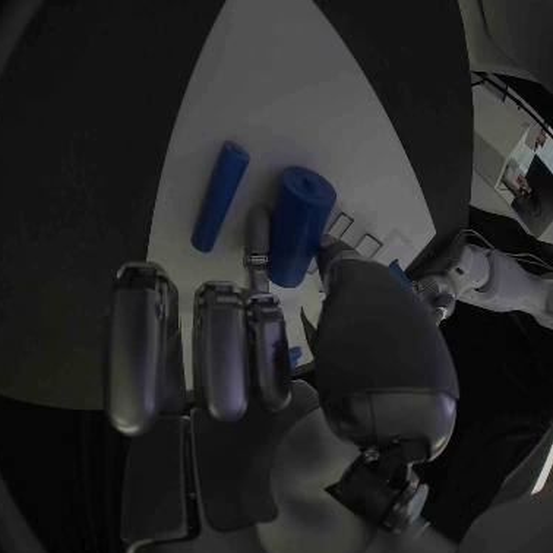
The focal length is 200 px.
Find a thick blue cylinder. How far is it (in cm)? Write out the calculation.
Pixel: (296, 221)
Edges: (272, 220), (320, 236)
Span in pixels = √((320 − 272)² + (236 − 220)²) = 51 px
Actual span ≈ 2.9 cm
Depth = focal length × actual span / span in pixels = 200 × 2.9 / 51 = 11.4 cm
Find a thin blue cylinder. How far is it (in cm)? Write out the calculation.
Pixel: (218, 195)
Edges: (198, 250), (238, 147)
Span in pixels = √((238 − 198)² + (250 − 147)²) = 110 px
Actual span ≈ 5.0 cm
Depth = focal length × actual span / span in pixels = 200 × 5.0 / 110 = 9.1 cm
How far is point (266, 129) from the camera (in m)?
0.094
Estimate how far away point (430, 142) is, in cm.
15.5
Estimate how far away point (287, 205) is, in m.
0.105
